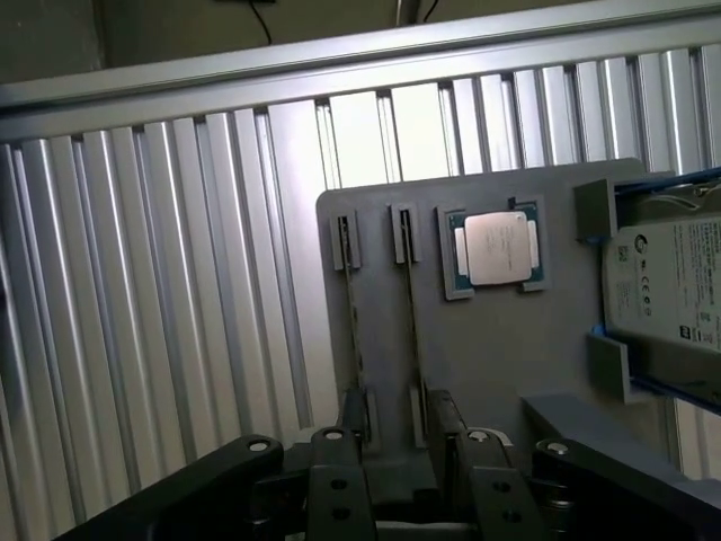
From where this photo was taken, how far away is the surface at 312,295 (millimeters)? 286 millimeters.
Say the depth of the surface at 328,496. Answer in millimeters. 80 millimeters.
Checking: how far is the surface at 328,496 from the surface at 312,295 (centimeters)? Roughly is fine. 21 centimeters.
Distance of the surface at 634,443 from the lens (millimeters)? 198 millimeters.
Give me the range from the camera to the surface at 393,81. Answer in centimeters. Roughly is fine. 28 centimeters.
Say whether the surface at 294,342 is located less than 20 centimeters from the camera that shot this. Nope.
